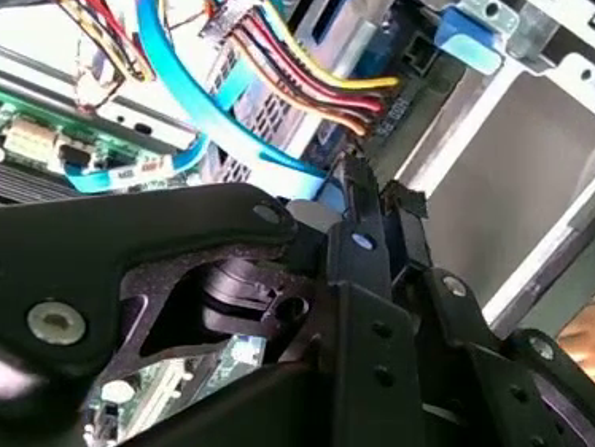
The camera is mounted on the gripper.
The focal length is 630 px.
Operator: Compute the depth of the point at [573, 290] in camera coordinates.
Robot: 195mm.
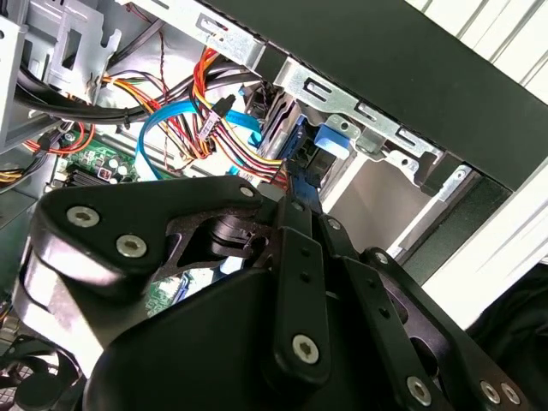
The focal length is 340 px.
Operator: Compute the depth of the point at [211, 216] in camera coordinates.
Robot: 100mm.
